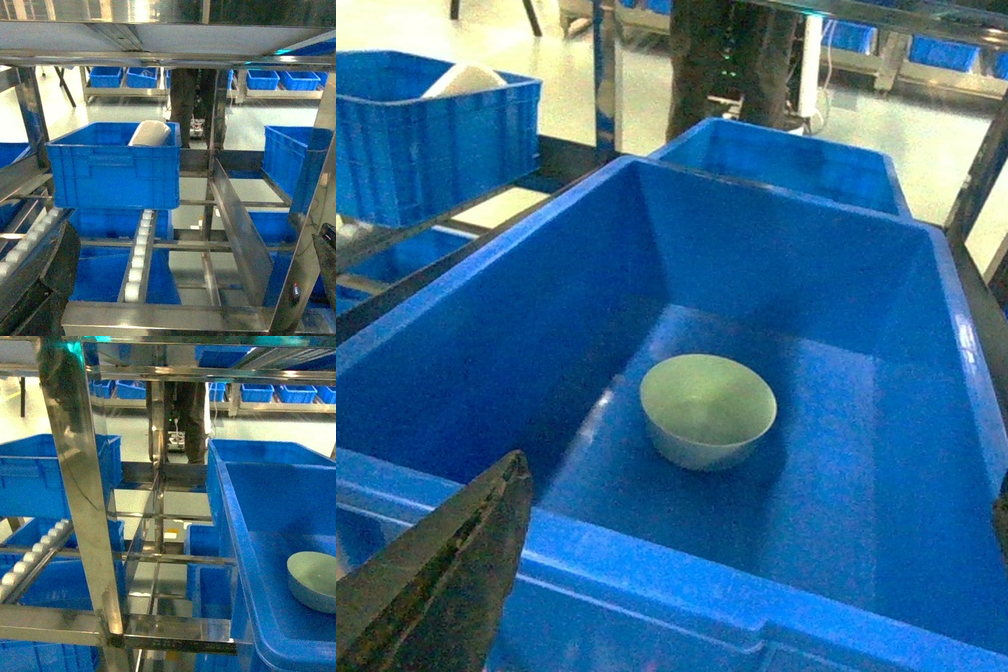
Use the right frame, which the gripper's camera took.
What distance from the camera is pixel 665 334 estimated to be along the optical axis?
0.671 metres

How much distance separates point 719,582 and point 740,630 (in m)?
0.018

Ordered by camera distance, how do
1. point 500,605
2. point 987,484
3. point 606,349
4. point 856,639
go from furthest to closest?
point 606,349, point 987,484, point 856,639, point 500,605

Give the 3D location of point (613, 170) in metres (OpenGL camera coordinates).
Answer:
(-0.062, 0.179, -0.614)

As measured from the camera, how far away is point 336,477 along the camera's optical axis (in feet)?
0.784

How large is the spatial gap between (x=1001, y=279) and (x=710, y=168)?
0.564 metres

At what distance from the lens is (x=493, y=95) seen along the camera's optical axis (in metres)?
0.935

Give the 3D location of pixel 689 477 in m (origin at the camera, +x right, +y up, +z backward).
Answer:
(0.016, -0.125, -0.494)

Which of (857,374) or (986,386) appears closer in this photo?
(986,386)

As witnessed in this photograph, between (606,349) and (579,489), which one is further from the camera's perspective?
(606,349)

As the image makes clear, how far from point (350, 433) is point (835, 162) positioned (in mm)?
982

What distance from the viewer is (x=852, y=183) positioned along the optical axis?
107.4 centimetres

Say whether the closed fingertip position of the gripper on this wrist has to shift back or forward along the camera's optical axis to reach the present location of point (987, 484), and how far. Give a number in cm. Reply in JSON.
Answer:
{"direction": "forward", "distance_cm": 17.5}

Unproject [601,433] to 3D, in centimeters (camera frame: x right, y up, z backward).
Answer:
(-6.5, -9.1, -52.5)

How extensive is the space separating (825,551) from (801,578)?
36mm

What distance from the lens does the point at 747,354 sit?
0.656 meters

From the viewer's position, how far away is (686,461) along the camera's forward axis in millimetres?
486

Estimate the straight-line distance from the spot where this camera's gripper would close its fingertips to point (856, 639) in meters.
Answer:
0.126

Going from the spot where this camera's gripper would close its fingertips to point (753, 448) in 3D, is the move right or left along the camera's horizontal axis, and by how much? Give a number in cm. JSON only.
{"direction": "right", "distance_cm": 5.5}

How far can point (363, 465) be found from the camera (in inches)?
9.63

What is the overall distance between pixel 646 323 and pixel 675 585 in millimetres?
497

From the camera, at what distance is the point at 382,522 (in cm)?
25.3

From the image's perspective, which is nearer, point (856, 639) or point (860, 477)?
point (856, 639)

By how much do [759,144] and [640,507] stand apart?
0.824 metres

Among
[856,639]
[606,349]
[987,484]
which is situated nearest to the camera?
[856,639]

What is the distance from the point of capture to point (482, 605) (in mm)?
87

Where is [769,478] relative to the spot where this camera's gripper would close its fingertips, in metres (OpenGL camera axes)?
(0.071, -0.104, -0.400)
